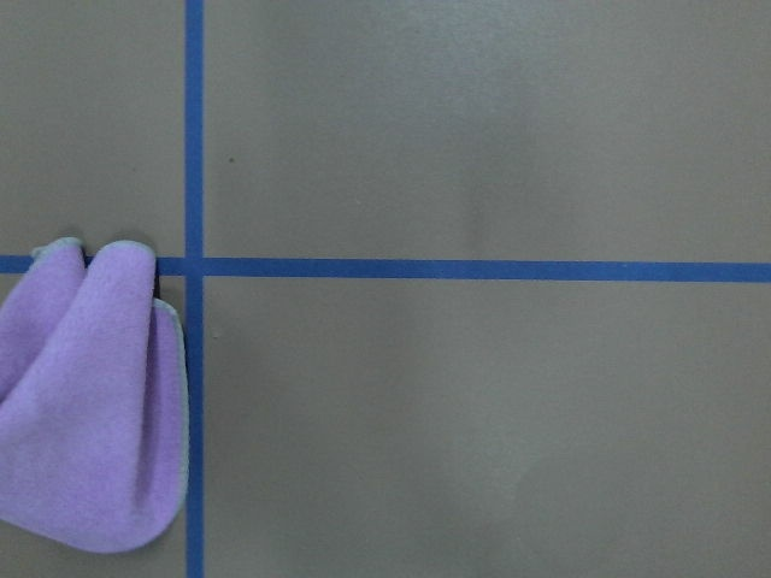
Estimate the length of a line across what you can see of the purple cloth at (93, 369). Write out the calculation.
Real span: about 15.2 cm
Endpoints: (93, 258), (93, 550)
Apparent span = 550 - 258 = 292 px
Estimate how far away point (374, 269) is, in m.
0.298
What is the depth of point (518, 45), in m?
0.288
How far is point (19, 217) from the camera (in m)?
0.307
